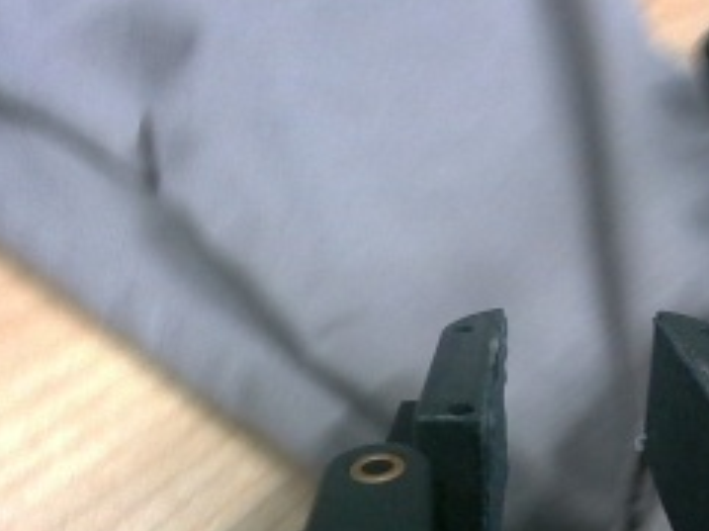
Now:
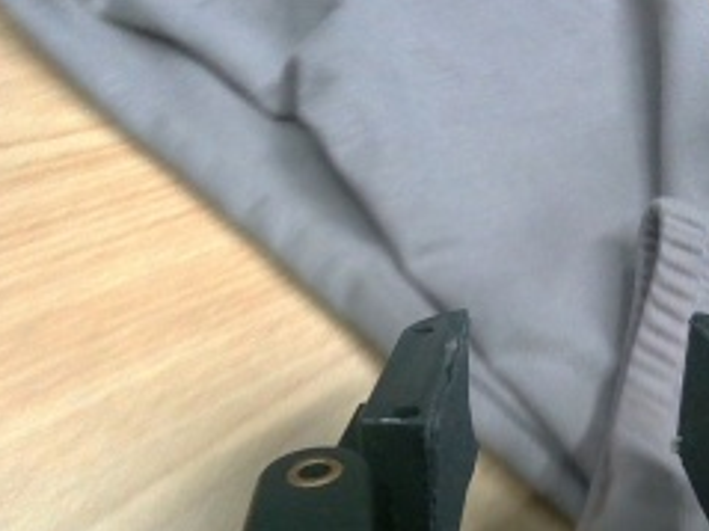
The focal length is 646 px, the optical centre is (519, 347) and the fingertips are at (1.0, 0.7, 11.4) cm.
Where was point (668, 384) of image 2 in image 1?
[385, 216]
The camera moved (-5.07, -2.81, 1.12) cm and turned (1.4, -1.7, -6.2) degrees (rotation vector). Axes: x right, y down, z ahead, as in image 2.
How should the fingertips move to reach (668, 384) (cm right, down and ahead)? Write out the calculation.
In image 1: (385, 216)
Lens distortion: small
Without the rotation = (385, 216) rotated by (-1.4, 1.7, 6.2) degrees = (419, 220)
Parallax in x = 419 − 668 = -249 px
Pixels from centre = 419 − 519 = -100 px
Depth = (focal length × move right − pixels from centre × move ahead) ÷ parallax = (646 × (-5.07) − (-100) × 1.12) ÷ (-249) = (-3275.22 − (-112)) ÷ (-249) = -3163.22 ÷ (-249) = 12.7 cm
Right of the camera = (x − centre x) × depth ÷ focal length = (668 − 519) × 12.7 ÷ 646 = 2.9 cm
Down from the camera = (y − centre y) × depth ÷ focal length = (384 − 347) × 12.7 ÷ 646 = 0.7 cm
Offset = (right, down, depth) − fingertips = (2.9, 0.7, 12.7) − (1.0, 0.7, 11.4) = (1.9, 0.0, 1.3) cm
Would the fingertips close on that exact spot? maybe
